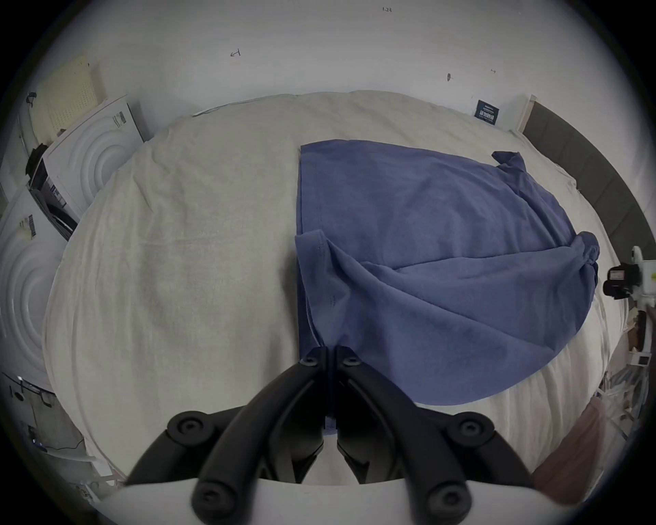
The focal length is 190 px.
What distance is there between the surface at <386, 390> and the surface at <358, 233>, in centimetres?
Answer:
Around 14.0 centimetres.
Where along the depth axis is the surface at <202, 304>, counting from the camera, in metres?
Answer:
The surface at <202, 304> sits about 0.148 metres away.
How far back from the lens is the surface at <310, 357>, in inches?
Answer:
Depth: 3.8 inches.
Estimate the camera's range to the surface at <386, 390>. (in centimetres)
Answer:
The surface at <386, 390> sits about 6.3 centimetres away.
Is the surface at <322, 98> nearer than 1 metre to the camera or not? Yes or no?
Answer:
yes
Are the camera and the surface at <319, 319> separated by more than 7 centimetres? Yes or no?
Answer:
yes
